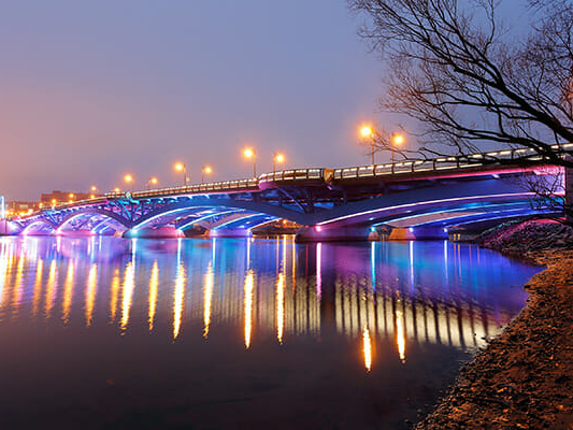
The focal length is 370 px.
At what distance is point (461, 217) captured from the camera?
5543cm

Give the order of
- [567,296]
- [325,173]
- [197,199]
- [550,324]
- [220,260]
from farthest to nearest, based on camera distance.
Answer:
[197,199]
[325,173]
[220,260]
[567,296]
[550,324]

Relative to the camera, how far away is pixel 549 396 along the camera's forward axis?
3.98 metres

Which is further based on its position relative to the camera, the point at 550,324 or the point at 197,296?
the point at 197,296

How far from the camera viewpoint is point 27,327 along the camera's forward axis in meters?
7.81

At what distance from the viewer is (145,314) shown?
906 centimetres

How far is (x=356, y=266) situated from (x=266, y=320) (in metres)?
13.9

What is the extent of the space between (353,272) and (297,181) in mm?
28361

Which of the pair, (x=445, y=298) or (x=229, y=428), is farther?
(x=445, y=298)

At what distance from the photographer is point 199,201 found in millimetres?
64470

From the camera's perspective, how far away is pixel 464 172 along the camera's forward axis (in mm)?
33293

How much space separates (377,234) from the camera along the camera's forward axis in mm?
77577

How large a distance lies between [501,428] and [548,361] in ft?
6.91

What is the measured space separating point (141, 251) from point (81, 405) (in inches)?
1307

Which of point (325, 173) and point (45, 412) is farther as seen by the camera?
point (325, 173)

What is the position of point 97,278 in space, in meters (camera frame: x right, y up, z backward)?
(-7.98, -2.70, -15.46)

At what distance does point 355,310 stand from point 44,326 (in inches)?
285

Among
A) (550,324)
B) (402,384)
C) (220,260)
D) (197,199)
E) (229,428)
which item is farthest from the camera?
(197,199)

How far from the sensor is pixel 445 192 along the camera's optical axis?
122 ft

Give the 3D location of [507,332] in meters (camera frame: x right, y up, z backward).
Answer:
(4.18, -2.22, -7.00)

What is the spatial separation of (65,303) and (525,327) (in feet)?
37.0

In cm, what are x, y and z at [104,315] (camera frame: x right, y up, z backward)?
(-442, -244, -892)

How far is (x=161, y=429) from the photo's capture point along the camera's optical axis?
148 inches
